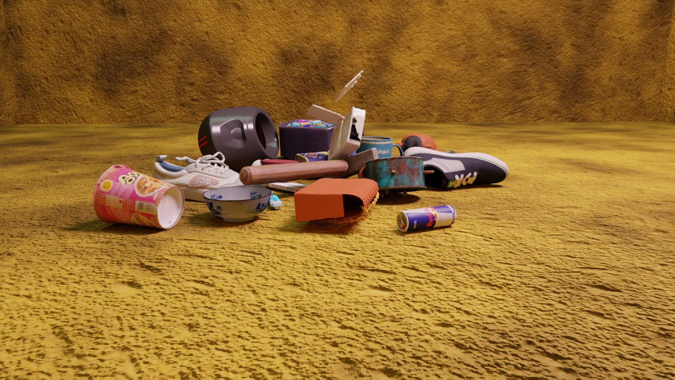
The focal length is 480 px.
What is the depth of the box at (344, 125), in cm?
110.2
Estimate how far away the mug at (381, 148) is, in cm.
110.8
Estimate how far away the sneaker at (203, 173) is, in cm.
96.7
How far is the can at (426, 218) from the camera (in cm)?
75.3
